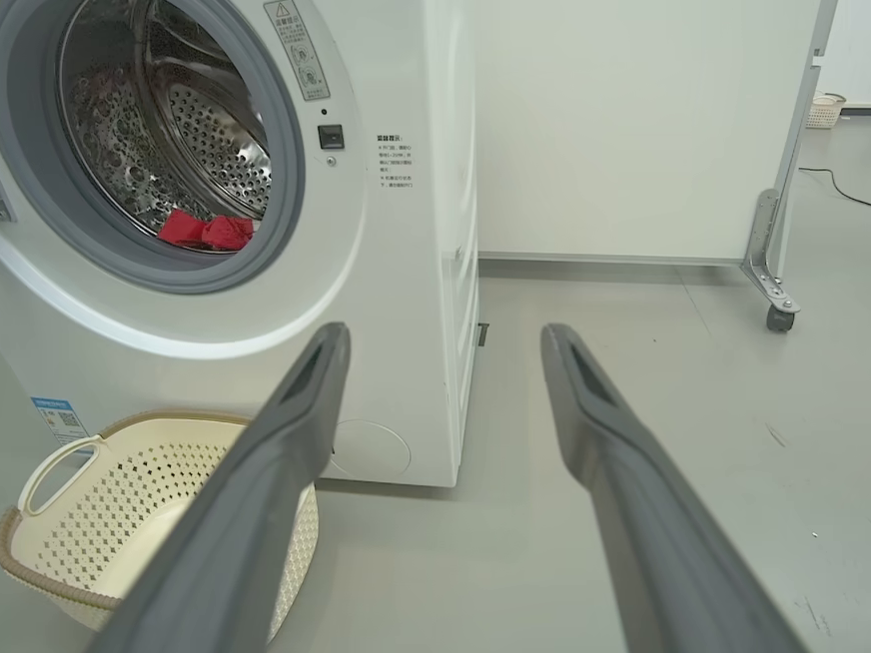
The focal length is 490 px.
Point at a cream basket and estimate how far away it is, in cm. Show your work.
Pixel: (78, 544)
Edges: (39, 590), (166, 411)
Size in the image = √((166 - 39)² + (590 - 411)²) = 219 px
Physical size ≈ 21.0 cm
Depth = focal length · physical size / size in the image = 490 · 21.0 / 219 = 47.0 cm
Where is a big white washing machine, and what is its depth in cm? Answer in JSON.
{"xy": [220, 77], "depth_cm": 69.8}
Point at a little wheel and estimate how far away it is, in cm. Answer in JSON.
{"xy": [779, 322], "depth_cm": 86.2}
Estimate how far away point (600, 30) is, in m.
0.814
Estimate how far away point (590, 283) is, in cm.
106.3
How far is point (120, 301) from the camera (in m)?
0.535
